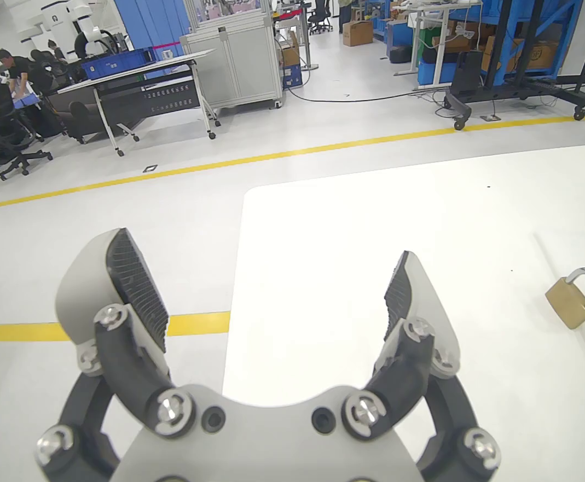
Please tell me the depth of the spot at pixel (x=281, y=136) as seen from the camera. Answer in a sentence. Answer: The spot at pixel (x=281, y=136) appears at a camera distance of 2.29 m.
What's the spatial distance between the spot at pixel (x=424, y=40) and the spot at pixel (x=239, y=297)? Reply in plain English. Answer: Straight-line distance, the spot at pixel (x=424, y=40) to the spot at pixel (x=239, y=297): 3.64 m.
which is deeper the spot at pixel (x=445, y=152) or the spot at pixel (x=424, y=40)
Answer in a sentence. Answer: In terms of distance to the camera, between the spot at pixel (x=445, y=152) and the spot at pixel (x=424, y=40) the larger belongs to the spot at pixel (x=424, y=40).
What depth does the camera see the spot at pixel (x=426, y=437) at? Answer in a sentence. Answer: The spot at pixel (x=426, y=437) has a depth from the camera of 0.22 m.
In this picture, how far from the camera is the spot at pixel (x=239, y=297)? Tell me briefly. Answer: The depth of the spot at pixel (x=239, y=297) is 0.34 m.
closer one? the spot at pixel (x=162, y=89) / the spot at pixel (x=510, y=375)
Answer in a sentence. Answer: Of the spot at pixel (x=510, y=375) and the spot at pixel (x=162, y=89), the one nearer the lens is the spot at pixel (x=510, y=375).
